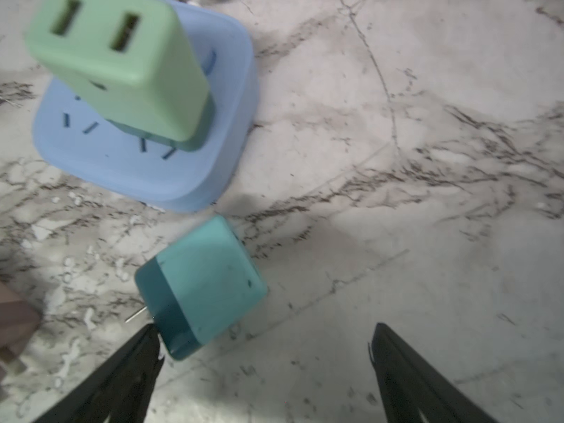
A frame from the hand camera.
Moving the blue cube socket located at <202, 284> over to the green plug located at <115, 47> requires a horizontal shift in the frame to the left.
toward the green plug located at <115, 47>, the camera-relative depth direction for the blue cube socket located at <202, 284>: closer
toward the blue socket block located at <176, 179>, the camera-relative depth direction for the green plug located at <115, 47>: farther
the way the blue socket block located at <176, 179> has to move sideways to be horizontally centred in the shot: right.
